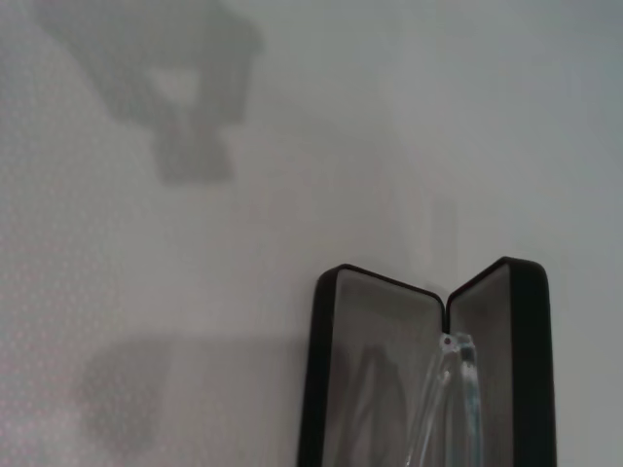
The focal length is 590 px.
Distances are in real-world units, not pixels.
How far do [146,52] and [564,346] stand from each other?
275mm

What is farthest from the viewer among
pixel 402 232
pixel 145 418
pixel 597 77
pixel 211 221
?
pixel 597 77

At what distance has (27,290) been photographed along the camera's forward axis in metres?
0.20

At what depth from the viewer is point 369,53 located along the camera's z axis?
0.32m

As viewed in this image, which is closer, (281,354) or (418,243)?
(281,354)

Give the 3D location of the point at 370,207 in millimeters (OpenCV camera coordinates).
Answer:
(26, -14, 292)

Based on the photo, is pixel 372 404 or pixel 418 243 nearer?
pixel 372 404

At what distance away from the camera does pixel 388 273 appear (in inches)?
11.30

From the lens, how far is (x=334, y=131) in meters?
0.29

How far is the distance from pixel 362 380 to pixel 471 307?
5.6 centimetres

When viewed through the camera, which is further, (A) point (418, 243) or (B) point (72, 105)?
(A) point (418, 243)

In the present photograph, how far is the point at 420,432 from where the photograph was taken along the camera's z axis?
0.849ft

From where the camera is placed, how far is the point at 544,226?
1.205ft

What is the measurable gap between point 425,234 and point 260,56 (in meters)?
0.12

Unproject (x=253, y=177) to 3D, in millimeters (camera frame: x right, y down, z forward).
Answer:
(-28, -25, 260)

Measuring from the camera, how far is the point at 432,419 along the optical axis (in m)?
0.26

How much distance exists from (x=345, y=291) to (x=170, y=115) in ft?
0.34

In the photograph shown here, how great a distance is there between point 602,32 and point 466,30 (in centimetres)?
17.3

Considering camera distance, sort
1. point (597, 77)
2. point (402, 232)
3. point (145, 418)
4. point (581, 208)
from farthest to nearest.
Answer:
point (597, 77), point (581, 208), point (402, 232), point (145, 418)

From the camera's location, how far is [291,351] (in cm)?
24.8

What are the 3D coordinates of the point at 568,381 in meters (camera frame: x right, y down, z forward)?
(0.142, 0.084, 0.339)

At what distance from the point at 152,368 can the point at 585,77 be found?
384mm

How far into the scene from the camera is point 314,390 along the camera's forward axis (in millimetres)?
242
